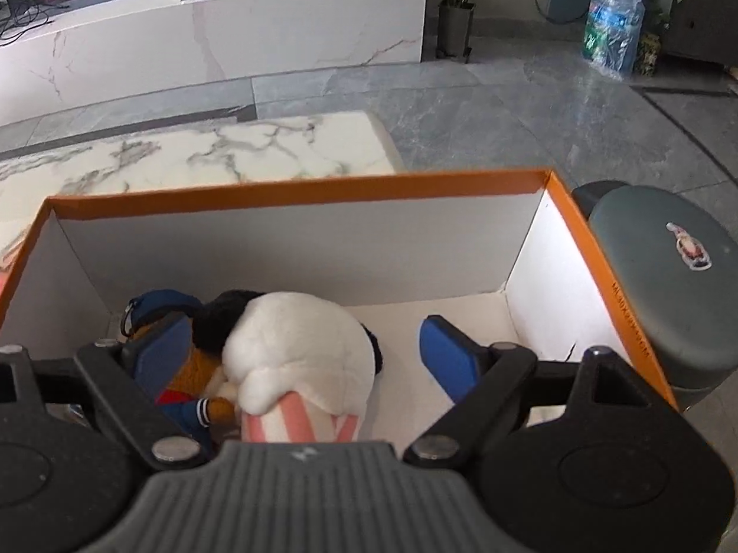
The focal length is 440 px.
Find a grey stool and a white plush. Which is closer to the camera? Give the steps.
Grey stool: pixel (663, 285), depth ≈ 28.9 cm
White plush: pixel (290, 341), depth ≈ 18.5 cm
Comparison: 18.5 < 28.9
Closer: white plush
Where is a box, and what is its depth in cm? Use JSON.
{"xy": [496, 251], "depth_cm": 26.1}
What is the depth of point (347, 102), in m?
1.308
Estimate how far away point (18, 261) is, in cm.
18.3
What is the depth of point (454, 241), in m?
0.251
